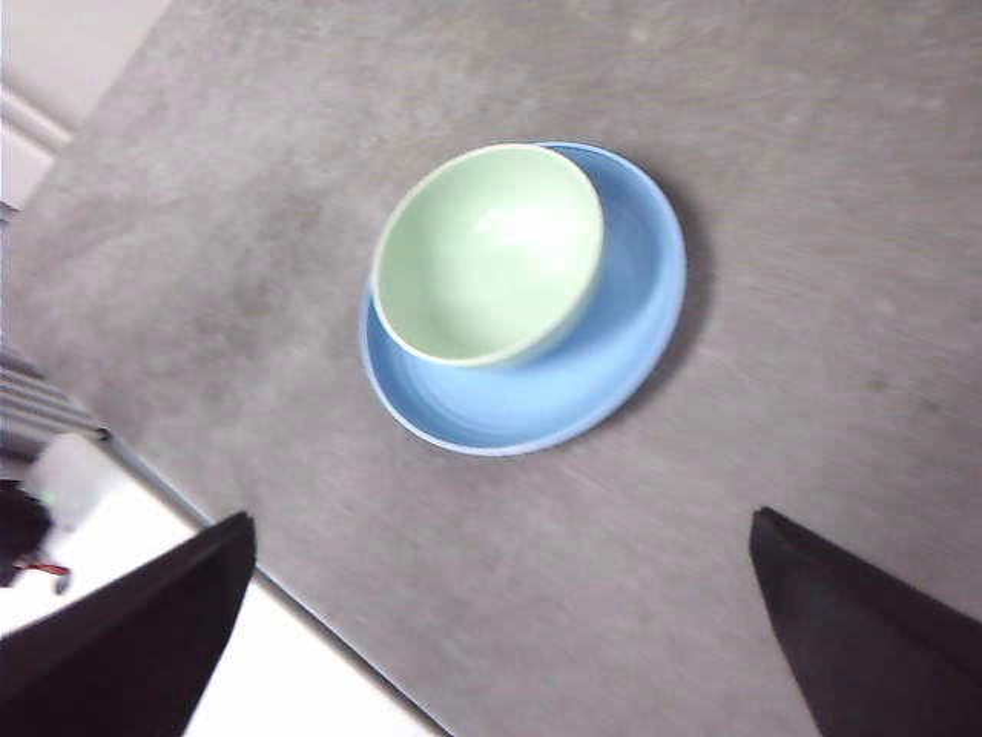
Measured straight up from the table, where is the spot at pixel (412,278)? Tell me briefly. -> Its height is 3.4 centimeters.
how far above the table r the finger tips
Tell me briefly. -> The tips are 23.9 centimeters up.
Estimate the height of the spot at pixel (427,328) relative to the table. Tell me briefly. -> It's 3.2 centimeters up.
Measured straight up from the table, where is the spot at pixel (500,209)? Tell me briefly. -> It's 2.6 centimeters up.
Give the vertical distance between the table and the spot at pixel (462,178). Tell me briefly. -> It's 5.1 centimeters up.
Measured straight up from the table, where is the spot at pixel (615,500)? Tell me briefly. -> Its height is 0.0 centimeters.
